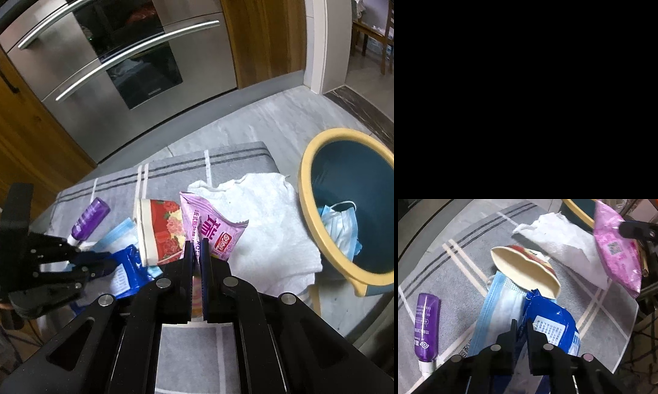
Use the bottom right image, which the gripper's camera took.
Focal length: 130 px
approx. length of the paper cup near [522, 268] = 105 mm
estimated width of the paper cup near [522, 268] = 45 mm
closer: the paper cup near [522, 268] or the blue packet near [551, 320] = the blue packet
